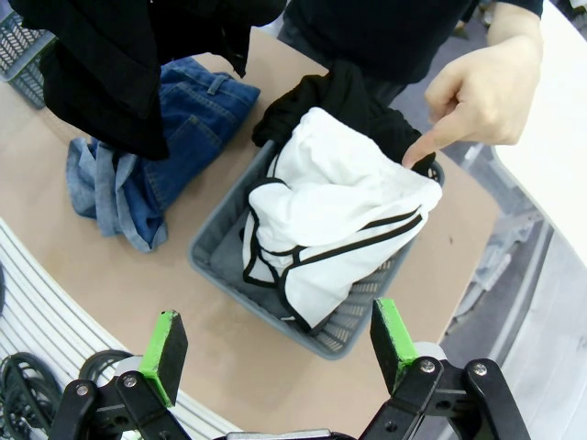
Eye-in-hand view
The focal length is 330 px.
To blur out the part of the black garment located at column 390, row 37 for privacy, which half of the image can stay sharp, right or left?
left
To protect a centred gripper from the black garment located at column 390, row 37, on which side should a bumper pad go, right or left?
right
